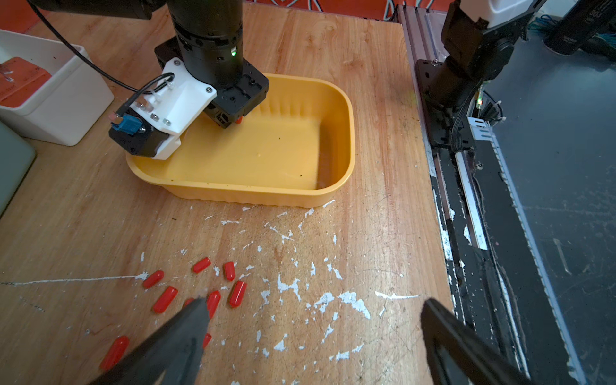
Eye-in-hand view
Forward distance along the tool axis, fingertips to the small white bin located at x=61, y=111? ~21.1 cm
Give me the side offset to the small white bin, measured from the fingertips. 30.7 cm to the left
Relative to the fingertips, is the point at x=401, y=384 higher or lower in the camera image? lower
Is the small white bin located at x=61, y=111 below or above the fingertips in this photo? above
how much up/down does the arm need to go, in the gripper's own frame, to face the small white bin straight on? 4.5 cm up
